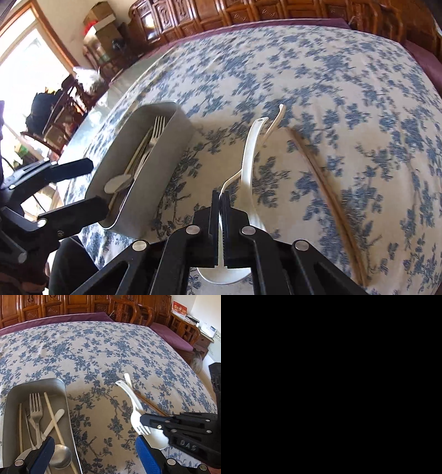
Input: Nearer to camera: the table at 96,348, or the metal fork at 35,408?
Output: The nearer one is the metal fork.
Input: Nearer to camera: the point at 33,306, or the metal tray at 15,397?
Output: The nearer one is the metal tray at 15,397.
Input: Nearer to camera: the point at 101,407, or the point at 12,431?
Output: The nearer one is the point at 12,431.
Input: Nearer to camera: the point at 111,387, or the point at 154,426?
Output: The nearer one is the point at 154,426.
